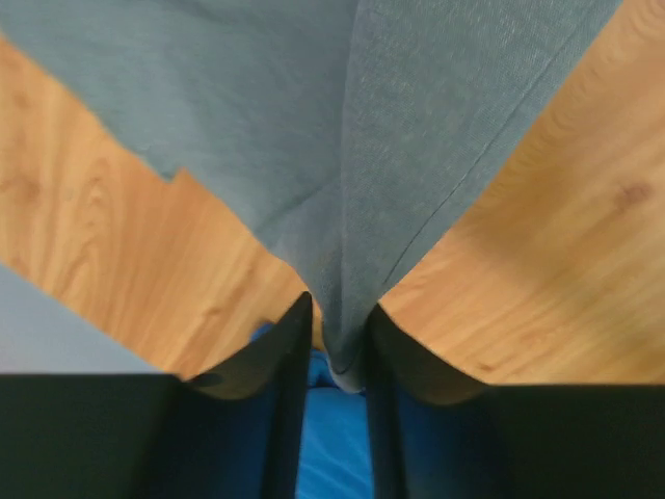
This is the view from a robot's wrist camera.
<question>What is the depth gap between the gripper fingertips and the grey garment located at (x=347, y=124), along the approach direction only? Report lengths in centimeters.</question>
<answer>9.2 cm.</answer>
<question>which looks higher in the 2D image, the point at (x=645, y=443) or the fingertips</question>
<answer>The fingertips.</answer>
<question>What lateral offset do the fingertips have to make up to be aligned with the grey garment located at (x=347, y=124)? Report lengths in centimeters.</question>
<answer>Right 0.5 cm.</answer>
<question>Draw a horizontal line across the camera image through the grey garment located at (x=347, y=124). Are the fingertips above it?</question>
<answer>No.</answer>
